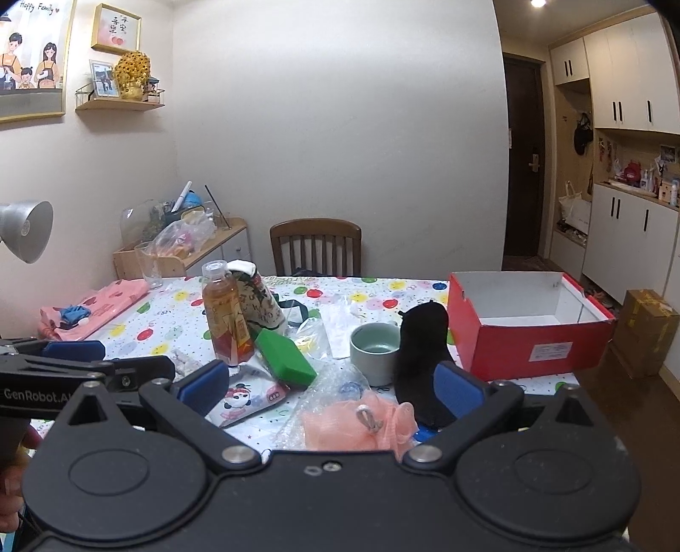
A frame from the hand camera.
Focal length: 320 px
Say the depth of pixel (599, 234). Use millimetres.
1747 mm.
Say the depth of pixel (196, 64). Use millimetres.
1144 mm.
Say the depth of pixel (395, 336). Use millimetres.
481 mm.
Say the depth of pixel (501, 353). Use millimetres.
410 mm.
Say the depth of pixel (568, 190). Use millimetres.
2264 mm.
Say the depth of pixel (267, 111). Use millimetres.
1234 mm.
